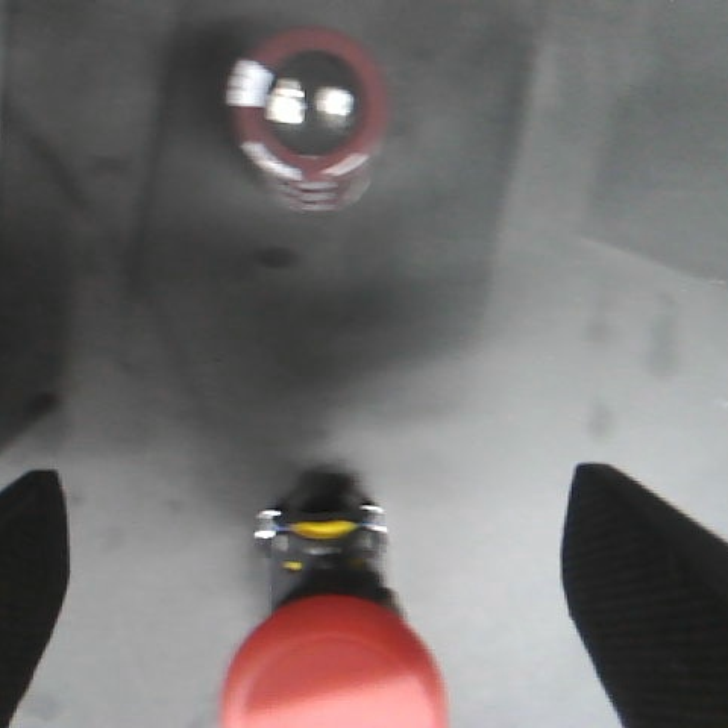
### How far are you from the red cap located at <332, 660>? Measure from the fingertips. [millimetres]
27 mm.

